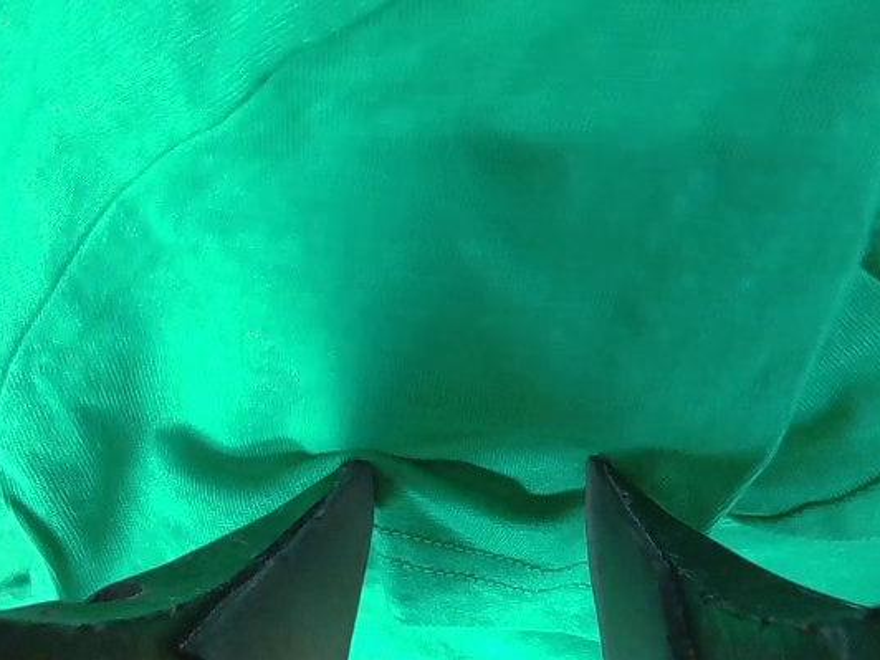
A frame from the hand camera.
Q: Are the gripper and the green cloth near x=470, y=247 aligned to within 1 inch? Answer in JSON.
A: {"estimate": false}
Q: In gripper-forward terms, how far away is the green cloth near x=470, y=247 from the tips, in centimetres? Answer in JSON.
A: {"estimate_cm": 1.3}
